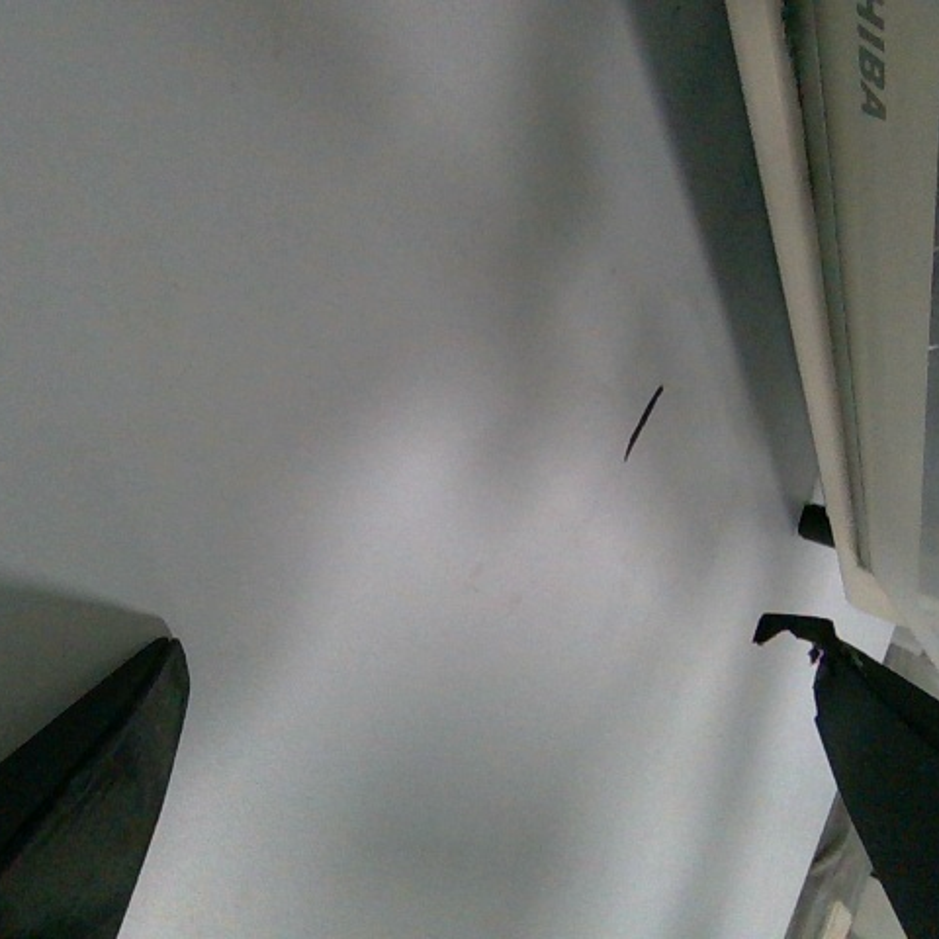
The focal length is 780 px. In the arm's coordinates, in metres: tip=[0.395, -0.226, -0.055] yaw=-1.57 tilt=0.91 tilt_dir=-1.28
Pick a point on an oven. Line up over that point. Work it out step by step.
Oven: at (914, 255)
Where the gripper would land: (322, 583)
Gap right in the image ~ 0.104 m
Gap up in the image ~ 0.051 m
Image right, in the arm's axes = (cos(yaw), sin(yaw)) = (cos(-1.57), sin(-1.57)) = (0.001, -1.000)
Image up, in the arm's axes = (-sin(yaw), cos(yaw)) = (1.000, 0.001)
Move = gap right * image right + gap up * image up = 0.104 * (0.001, -1.000) + 0.051 * (1.000, 0.001) = (0.051, -0.104) m
New position = tip + move = (0.395, -0.226) + (0.051, -0.104) = (0.446, -0.330) m
Length of the move = sqrt(0.051**2 + (-0.104)**2) = 0.116 m
Lined up before moving (within 0.02 m)? 0.116 >= 0.02, so no
